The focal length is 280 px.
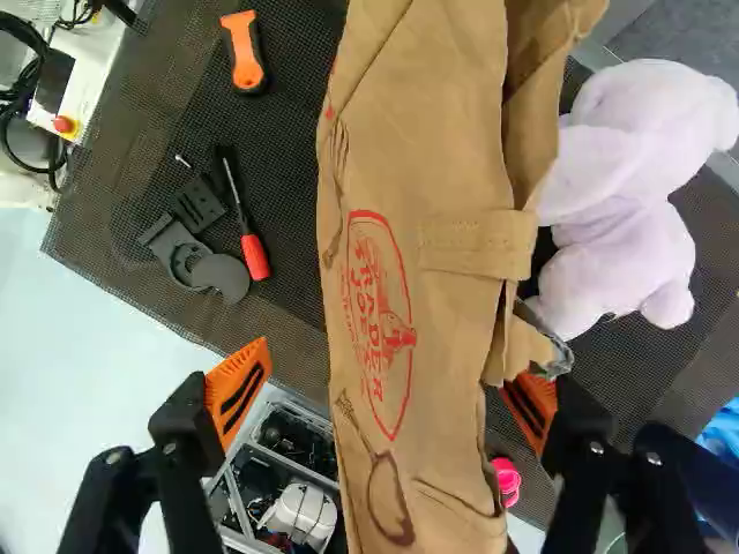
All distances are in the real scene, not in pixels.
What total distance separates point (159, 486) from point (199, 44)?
50.1cm

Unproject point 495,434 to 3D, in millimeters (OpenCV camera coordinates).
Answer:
(188, 239, 447)

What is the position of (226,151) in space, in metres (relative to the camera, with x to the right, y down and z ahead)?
(-0.211, -0.188, 0.376)

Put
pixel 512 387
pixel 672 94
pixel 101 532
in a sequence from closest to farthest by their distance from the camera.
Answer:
pixel 101 532
pixel 512 387
pixel 672 94

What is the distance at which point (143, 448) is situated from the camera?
115.7 cm

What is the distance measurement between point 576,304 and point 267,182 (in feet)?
1.404

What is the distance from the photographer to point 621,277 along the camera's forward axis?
0.931 feet

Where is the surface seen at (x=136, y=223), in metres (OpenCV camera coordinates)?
(-0.351, -0.094, 0.392)

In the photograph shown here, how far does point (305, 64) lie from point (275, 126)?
0.293ft

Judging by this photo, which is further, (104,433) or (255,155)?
(104,433)

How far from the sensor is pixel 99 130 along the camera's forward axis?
373mm

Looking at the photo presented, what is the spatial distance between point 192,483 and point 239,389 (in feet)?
0.128

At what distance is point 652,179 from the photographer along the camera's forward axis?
9.26 inches

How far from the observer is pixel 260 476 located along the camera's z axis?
30.78 inches

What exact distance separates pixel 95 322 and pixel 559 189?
157.0 cm

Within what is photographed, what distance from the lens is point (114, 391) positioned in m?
1.125

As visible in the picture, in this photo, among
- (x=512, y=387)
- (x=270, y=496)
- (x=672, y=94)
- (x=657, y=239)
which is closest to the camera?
(x=512, y=387)

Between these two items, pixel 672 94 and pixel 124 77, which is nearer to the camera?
pixel 672 94

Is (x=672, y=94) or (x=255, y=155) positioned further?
(x=255, y=155)

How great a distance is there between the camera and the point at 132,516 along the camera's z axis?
0.279 feet

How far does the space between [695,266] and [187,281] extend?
76.3cm

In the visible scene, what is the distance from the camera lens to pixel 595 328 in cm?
42.1

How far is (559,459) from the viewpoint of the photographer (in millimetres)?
105
